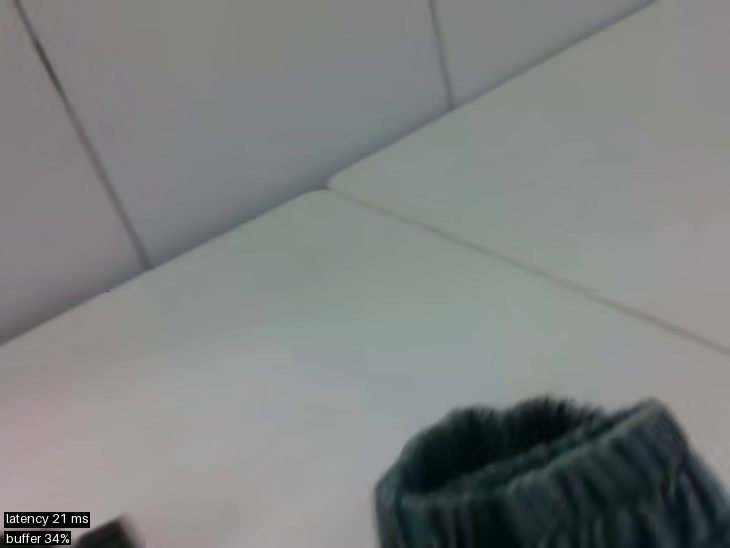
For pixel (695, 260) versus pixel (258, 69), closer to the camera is pixel (695, 260).
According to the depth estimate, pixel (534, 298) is 46.5 cm from the camera.
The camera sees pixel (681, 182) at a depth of 53.9 cm.
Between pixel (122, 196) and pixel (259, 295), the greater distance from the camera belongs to pixel (122, 196).
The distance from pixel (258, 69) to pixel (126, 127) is 13.9 cm.
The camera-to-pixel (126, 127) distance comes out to 63.7 cm.
